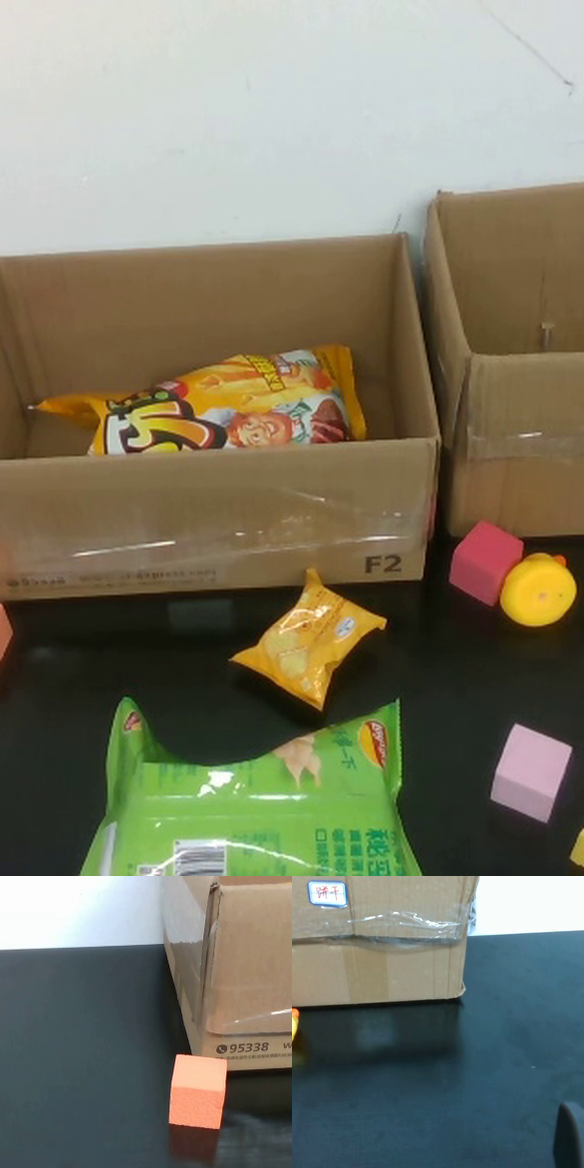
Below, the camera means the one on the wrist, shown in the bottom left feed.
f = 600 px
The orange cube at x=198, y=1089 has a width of 3.8 cm.
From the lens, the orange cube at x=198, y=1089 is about 41.4 cm away.
